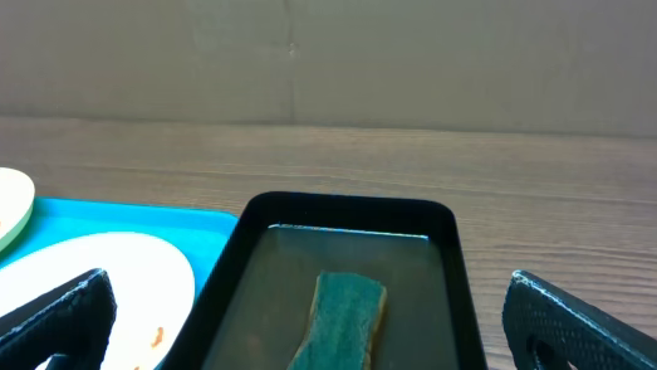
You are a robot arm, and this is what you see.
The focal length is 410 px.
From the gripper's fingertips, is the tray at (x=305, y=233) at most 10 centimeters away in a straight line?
no
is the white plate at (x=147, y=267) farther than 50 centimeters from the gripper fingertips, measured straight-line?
no
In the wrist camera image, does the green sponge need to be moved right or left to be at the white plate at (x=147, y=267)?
left
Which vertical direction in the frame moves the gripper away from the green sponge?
up
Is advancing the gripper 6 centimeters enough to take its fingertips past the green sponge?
no
